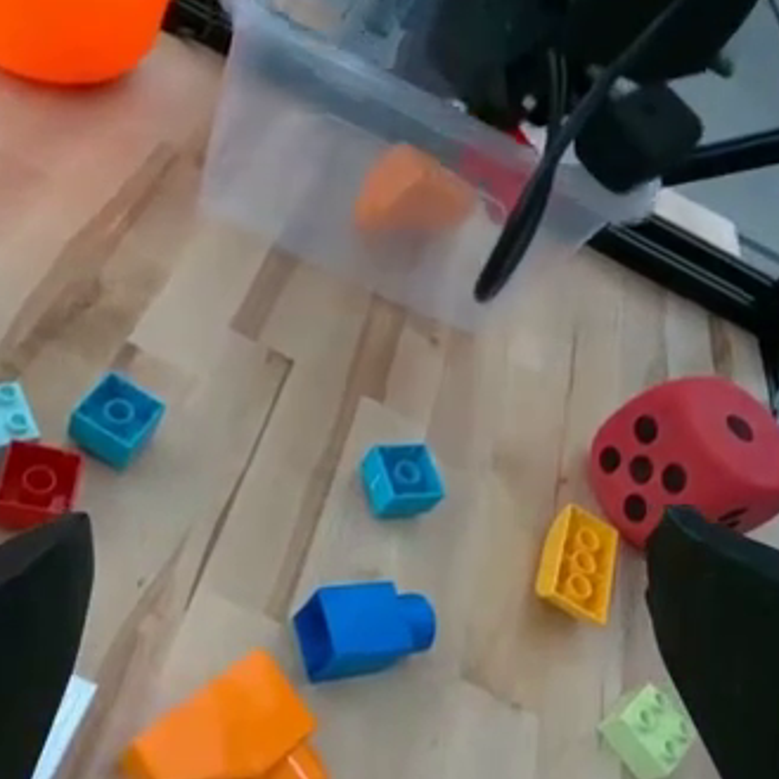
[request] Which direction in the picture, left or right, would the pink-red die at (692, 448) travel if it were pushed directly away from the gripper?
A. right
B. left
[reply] A
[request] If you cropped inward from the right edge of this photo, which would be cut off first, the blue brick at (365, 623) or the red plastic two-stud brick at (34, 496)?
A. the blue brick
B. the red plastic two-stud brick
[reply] A
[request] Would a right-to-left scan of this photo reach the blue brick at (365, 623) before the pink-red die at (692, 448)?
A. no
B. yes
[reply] A
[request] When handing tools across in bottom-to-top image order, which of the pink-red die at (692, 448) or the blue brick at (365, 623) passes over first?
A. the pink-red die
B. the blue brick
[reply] B
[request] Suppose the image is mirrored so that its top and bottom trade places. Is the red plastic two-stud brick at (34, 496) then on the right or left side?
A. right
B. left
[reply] B
